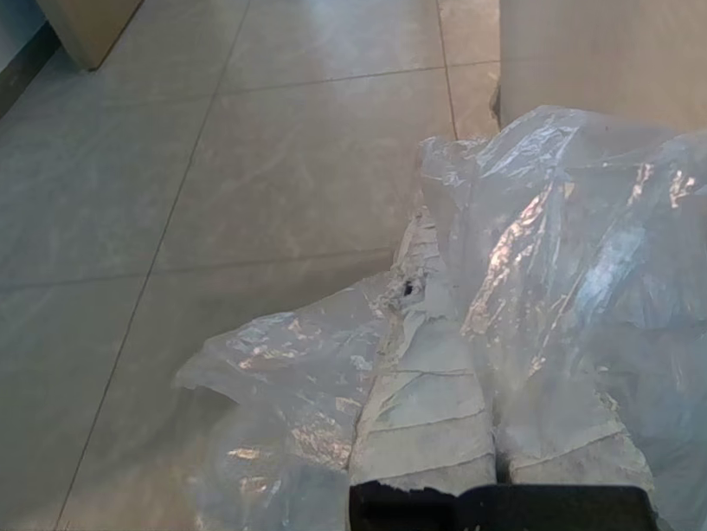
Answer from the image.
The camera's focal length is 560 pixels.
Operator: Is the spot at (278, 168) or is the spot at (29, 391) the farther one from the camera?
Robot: The spot at (278, 168).
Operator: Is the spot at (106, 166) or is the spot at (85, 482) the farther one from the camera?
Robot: The spot at (106, 166).
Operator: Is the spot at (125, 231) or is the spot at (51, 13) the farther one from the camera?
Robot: The spot at (51, 13).
